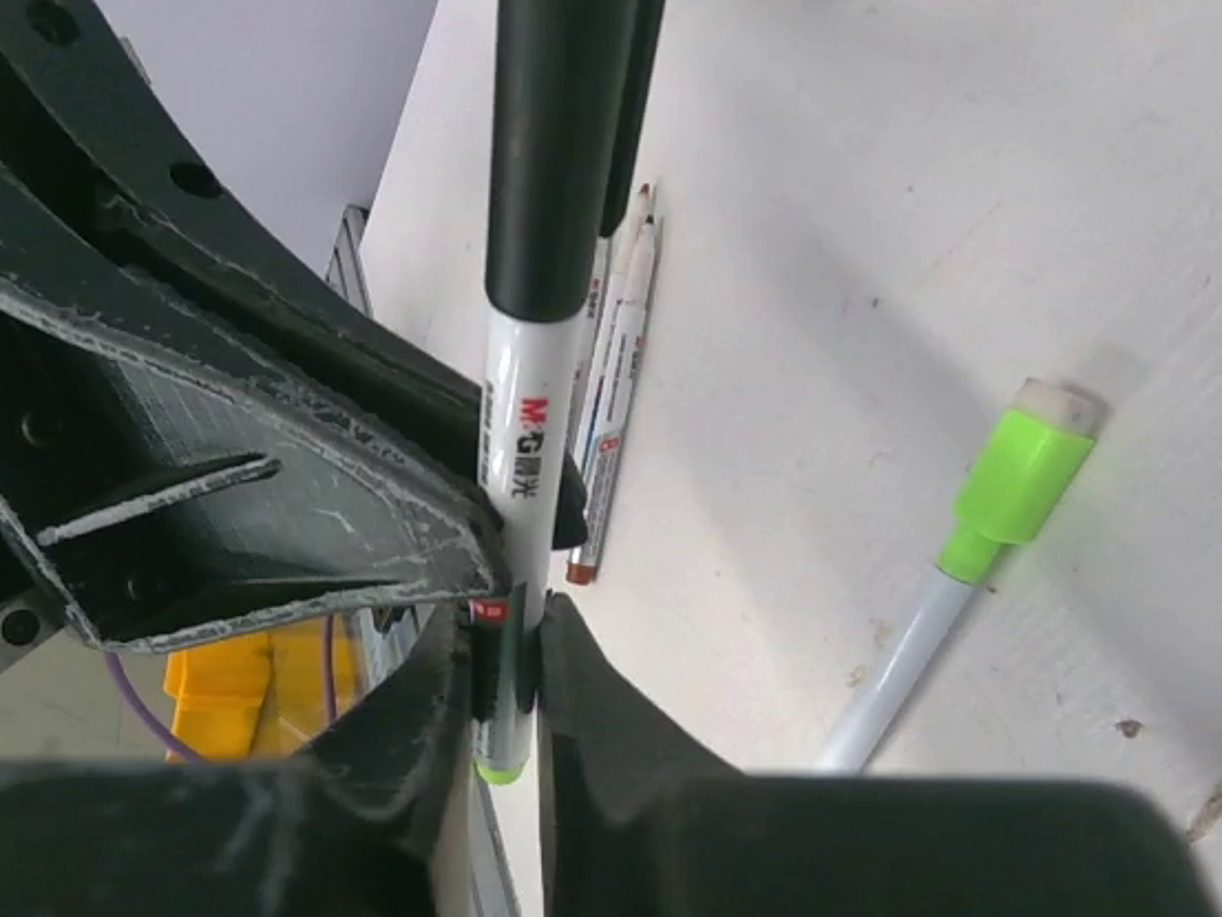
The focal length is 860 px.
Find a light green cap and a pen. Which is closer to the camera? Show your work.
Light green cap: at (1037, 447), depth ≈ 15.9 cm
Pen: at (630, 323), depth ≈ 29.8 cm
Compare the depths: 15.9 < 29.8
Closer to the camera: light green cap
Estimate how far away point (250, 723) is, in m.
0.822
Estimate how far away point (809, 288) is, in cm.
23.2
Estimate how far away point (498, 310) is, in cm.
8.9
